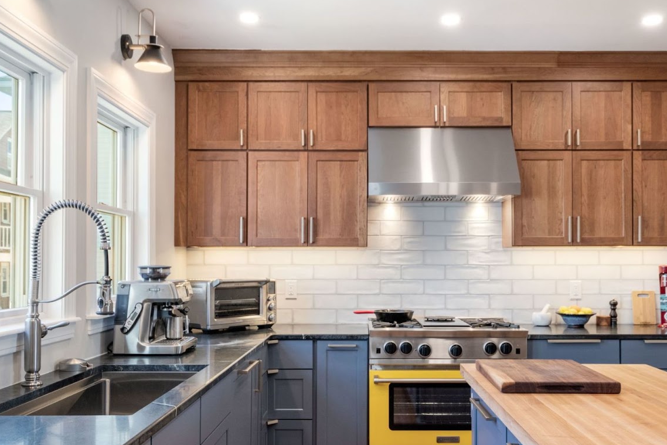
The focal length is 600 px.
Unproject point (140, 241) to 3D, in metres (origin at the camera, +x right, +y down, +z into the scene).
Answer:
(-1.08, 0.11, 3.52)

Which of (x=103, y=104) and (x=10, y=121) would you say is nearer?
(x=10, y=121)

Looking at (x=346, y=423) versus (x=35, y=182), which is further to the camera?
(x=346, y=423)

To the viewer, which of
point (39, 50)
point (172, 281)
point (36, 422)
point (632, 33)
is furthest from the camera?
point (632, 33)

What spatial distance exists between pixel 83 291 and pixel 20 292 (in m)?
0.32

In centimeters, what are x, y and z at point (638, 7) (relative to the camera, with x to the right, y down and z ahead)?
(164, -116, 315)

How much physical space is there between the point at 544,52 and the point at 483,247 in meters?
1.35

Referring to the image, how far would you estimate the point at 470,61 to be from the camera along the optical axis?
3.88 meters

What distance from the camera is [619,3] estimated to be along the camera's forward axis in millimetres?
3106

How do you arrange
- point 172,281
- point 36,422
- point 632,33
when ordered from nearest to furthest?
point 36,422
point 172,281
point 632,33

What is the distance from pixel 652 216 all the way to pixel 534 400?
2.65 m

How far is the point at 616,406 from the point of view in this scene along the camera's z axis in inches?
62.7

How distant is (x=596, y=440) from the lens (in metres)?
1.27

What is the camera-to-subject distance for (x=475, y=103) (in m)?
3.90

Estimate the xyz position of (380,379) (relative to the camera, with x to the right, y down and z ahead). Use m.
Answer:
(0.28, 0.91, 3.47)

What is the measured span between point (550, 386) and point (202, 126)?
291 centimetres

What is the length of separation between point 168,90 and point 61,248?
5.41 feet

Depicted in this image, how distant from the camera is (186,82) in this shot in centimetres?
404

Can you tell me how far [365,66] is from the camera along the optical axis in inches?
155

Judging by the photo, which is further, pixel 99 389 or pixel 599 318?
pixel 599 318

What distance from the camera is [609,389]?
5.71 feet

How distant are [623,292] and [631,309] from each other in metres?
0.13

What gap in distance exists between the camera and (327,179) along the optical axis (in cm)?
393
